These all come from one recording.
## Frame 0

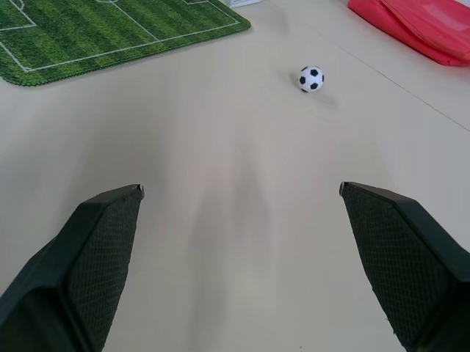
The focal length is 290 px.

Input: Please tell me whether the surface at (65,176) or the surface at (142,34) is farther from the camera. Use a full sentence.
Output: In this photo, of the surface at (65,176) and the surface at (142,34), the more distant one is the surface at (142,34).
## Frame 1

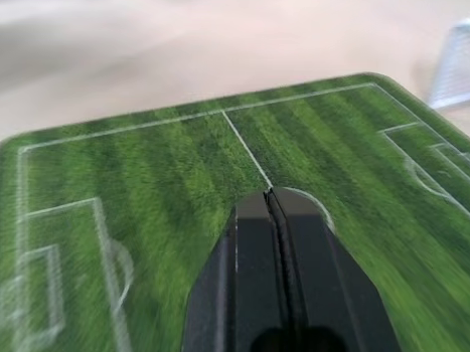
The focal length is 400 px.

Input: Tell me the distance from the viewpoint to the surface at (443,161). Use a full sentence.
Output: The surface at (443,161) lies at roughly 17.8 cm from the camera.
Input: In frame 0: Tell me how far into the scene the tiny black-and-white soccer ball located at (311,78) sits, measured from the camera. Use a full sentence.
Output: The depth of the tiny black-and-white soccer ball located at (311,78) is 26.3 cm.
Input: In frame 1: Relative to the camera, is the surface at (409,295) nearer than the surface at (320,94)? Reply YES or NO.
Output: YES.
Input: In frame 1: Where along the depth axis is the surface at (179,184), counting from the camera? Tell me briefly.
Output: The depth of the surface at (179,184) is 15.7 cm.
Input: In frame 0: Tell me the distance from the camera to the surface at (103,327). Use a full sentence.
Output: From the look of it, the surface at (103,327) is 6.9 cm from the camera.
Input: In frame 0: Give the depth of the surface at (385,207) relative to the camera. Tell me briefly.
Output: The surface at (385,207) is at a depth of 7.6 cm.
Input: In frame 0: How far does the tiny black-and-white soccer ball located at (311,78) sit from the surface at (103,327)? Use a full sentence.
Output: The tiny black-and-white soccer ball located at (311,78) lies at a distance from the surface at (103,327) of about 25.3 cm.
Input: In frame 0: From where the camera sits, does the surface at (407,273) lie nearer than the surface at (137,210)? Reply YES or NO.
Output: YES.
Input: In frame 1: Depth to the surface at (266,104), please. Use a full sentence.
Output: The surface at (266,104) lies at roughly 20.9 cm from the camera.
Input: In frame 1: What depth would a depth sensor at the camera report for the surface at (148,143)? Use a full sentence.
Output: The photo places the surface at (148,143) at a depth of 17.6 cm.
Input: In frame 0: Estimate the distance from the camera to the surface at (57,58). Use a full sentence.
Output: The surface at (57,58) appears at a camera distance of 21.6 cm.
